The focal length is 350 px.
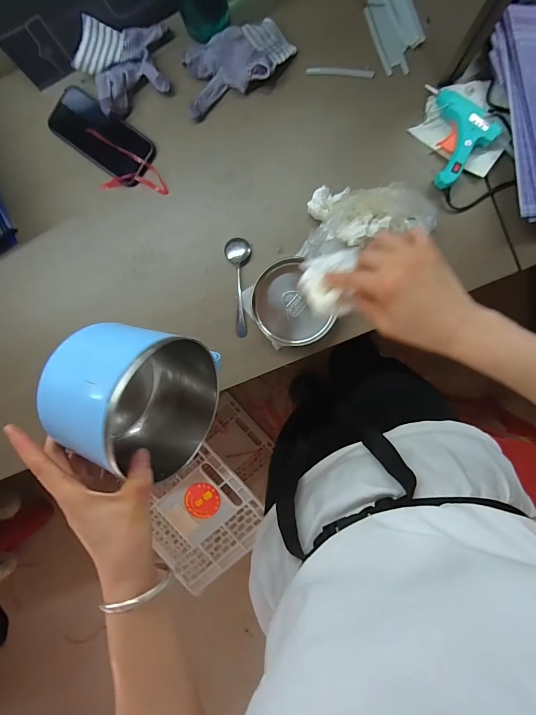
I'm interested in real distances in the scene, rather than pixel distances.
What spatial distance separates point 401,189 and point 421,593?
49.4cm

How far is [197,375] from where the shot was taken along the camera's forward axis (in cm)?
39.7

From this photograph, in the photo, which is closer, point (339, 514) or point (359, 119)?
point (339, 514)

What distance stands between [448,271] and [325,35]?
0.47m

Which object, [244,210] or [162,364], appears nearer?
[162,364]

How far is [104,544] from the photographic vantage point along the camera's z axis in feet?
0.95

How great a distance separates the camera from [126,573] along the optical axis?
288 mm

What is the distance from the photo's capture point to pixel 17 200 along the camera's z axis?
604 millimetres

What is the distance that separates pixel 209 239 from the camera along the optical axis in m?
0.56

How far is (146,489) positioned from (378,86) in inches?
24.96

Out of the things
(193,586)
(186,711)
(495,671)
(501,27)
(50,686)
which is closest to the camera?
(495,671)

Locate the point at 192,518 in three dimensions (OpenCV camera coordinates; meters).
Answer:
(-0.199, 0.422, 0.911)

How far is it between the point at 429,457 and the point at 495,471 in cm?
6.4

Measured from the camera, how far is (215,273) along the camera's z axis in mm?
564

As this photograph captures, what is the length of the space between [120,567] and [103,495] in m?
0.06

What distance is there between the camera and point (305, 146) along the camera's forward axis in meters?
0.55

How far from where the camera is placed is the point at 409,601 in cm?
20.1

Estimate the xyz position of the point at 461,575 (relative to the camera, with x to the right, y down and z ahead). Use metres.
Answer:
(0.111, 0.125, 0.199)

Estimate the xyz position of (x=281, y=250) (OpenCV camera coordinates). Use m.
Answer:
(0.021, -0.172, 0.558)

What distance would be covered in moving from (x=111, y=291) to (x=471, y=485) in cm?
57.3

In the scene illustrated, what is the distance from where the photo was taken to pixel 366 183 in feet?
1.79

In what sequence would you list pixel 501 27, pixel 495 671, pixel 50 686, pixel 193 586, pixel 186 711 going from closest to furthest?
pixel 495 671 < pixel 186 711 < pixel 501 27 < pixel 193 586 < pixel 50 686

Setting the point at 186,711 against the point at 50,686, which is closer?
the point at 186,711
